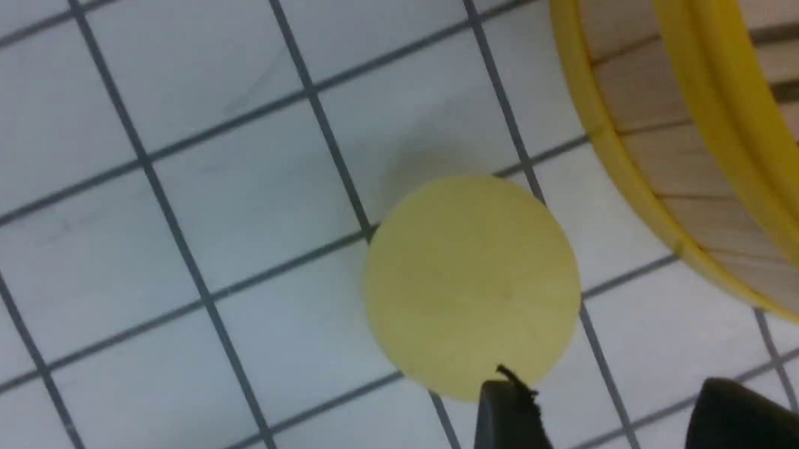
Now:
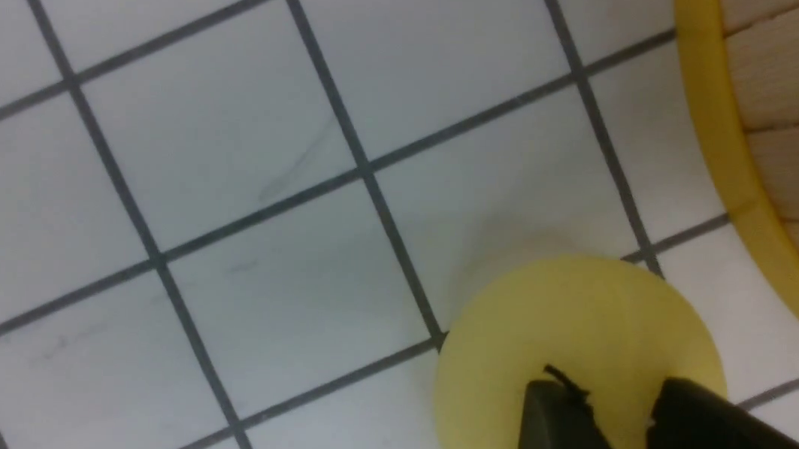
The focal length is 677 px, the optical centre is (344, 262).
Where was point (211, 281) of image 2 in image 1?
[187, 179]
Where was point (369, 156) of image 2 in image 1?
[314, 80]
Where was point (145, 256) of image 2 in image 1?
[134, 156]
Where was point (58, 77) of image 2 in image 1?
[66, 6]
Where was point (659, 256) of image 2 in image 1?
[535, 167]
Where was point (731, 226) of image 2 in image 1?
[590, 145]
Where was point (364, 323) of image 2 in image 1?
[309, 215]
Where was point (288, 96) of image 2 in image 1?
[250, 32]
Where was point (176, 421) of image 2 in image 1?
[158, 292]
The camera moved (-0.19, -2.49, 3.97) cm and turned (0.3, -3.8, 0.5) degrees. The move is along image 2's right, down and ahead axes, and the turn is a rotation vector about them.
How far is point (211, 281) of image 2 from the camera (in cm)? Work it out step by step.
In image 1: (187, 179)
Lens distortion: small
Corrected for the turn = (187, 179) rotated by (-0.3, 3.8, -0.5) degrees = (233, 185)
Parallax in y = 185 - 281 = -96 px
Pixels from centre = 185 - 262 = -77 px
Depth = (focal length * move down - pixels from centre * move ahead) / parallax = (677 * (-2.49) - (-77) * 3.97) / (-96) = (-1685.73 - (-305.69)) / (-96) = -1380.04 / (-96) = 14.4 cm
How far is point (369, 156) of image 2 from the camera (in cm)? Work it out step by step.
In image 1: (314, 80)
Lens distortion: small
Corrected for the turn = (314, 80) rotated by (-0.3, 3.8, -0.5) degrees = (357, 84)
Parallax in y = 84 - 156 = -72 px
Pixels from centre = 84 - 262 = -178 px
Depth = (focal length * move down - pixels from centre * move ahead) / parallax = (677 * (-2.49) - (-178) * 3.97) / (-72) = (-1685.73 - (-706.66)) / (-72) = -979.07 / (-72) = 13.6 cm
